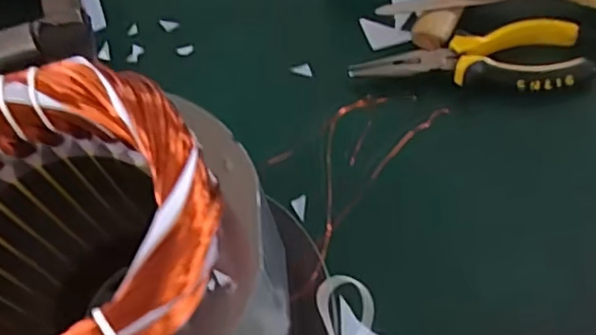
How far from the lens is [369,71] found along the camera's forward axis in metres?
0.403

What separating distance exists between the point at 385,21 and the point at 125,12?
20.4 cm

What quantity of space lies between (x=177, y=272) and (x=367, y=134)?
0.211 meters

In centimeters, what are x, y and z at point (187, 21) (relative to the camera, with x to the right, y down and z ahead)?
(-8.4, -11.1, 47.4)

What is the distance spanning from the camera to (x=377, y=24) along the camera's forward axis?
441 mm

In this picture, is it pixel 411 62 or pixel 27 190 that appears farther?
pixel 411 62

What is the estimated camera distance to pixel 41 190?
264mm

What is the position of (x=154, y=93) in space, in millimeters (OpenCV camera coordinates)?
(-51, -26, 223)

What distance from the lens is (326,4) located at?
46.1cm

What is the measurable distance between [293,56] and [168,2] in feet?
0.407

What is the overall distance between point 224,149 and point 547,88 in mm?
237

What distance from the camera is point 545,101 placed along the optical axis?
0.390 m

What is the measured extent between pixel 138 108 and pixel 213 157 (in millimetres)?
36

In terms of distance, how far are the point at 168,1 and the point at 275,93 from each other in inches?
5.38

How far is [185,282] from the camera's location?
0.195m

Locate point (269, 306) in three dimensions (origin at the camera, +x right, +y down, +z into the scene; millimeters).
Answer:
(-13, 67, 284)

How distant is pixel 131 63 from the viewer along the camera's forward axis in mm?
455

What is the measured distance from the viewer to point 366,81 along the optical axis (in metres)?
0.403

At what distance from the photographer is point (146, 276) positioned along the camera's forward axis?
0.191 m
